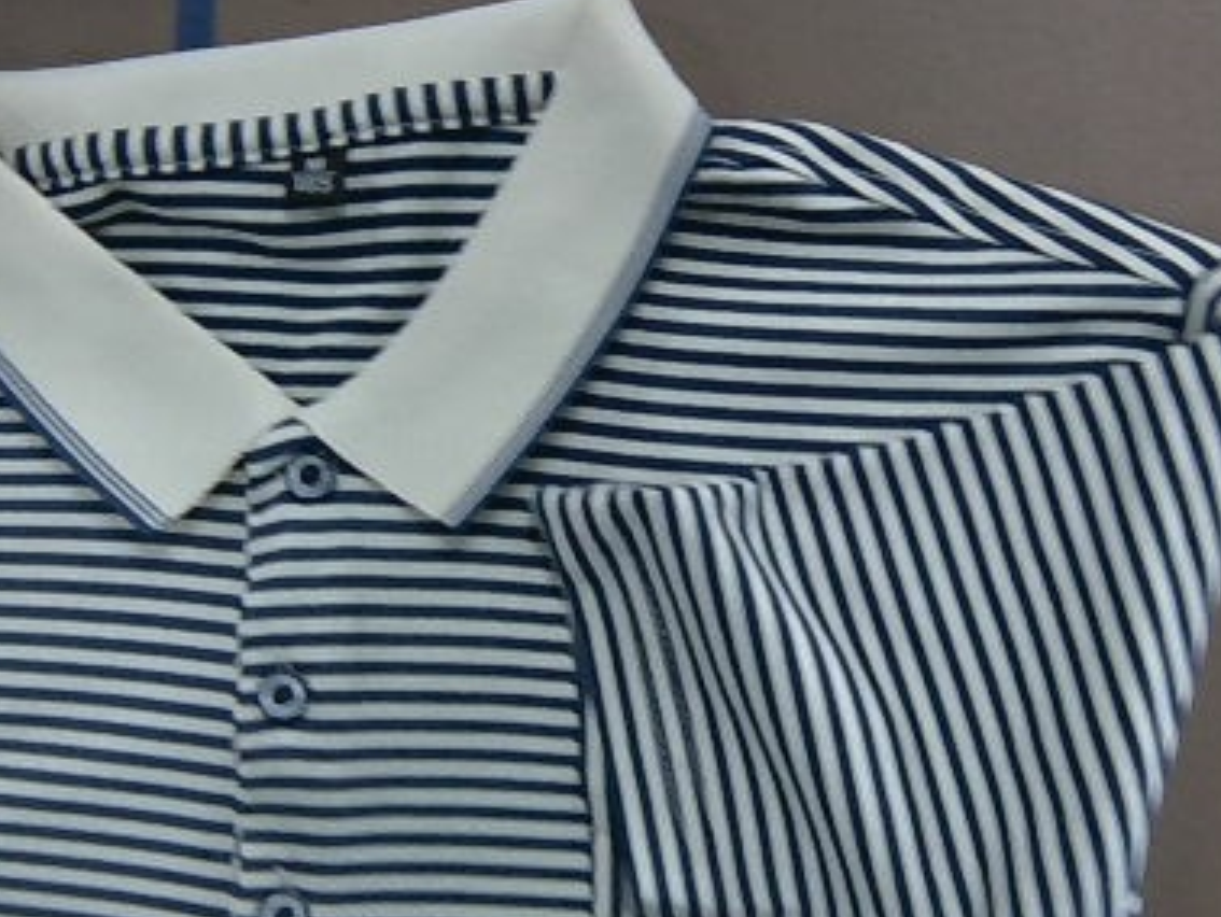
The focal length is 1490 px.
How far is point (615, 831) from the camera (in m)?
0.323
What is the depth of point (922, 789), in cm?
31.1
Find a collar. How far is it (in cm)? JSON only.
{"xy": [111, 369], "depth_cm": 34.2}
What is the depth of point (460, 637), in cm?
33.4
